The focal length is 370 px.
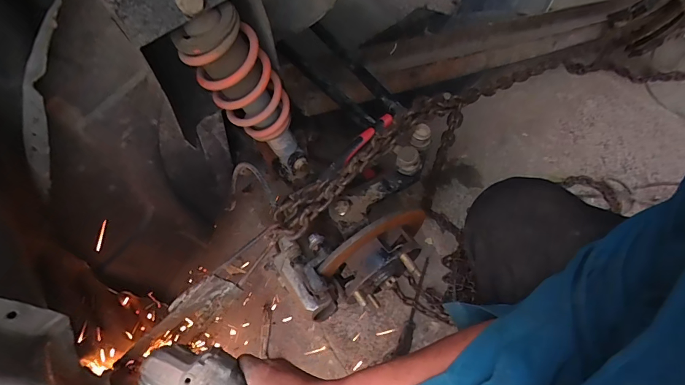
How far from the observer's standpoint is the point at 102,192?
0.459m

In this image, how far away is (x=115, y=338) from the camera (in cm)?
48.3

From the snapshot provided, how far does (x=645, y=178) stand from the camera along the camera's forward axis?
929 millimetres

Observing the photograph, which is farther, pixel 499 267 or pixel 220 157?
pixel 220 157

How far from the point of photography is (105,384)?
0.412 metres

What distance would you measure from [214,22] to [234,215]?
587 millimetres

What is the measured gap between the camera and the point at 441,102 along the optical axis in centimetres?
56.4

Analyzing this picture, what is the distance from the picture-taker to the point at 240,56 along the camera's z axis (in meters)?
0.394

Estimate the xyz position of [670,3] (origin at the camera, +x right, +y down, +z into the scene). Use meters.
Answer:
(0.799, -0.461, 0.905)

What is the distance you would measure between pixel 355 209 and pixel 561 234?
0.261m

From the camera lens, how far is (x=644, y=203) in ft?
2.916

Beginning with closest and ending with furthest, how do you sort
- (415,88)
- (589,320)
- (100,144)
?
(589,320)
(100,144)
(415,88)

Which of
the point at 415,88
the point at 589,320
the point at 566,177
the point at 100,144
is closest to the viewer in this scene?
the point at 589,320

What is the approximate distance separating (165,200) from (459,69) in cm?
65.6

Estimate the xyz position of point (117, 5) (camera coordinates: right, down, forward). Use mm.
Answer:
(-180, -150, 298)

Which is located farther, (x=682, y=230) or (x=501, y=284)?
(x=501, y=284)

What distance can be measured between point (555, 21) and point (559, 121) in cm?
28.1

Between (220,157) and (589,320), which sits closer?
(589,320)

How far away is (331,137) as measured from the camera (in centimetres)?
93.1

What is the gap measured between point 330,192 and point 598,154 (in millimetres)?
837

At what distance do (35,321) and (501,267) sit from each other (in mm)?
437

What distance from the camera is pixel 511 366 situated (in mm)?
334

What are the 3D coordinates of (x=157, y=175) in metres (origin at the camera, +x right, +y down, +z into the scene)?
(-0.255, -0.024, 0.512)
